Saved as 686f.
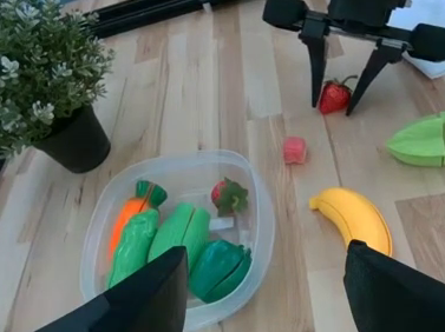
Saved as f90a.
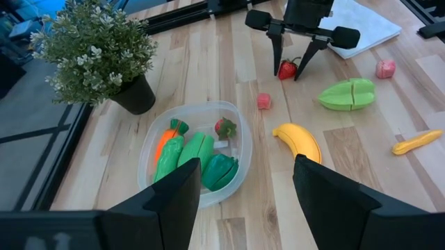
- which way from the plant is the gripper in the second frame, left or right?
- Right
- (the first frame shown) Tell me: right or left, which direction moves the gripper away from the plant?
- Right
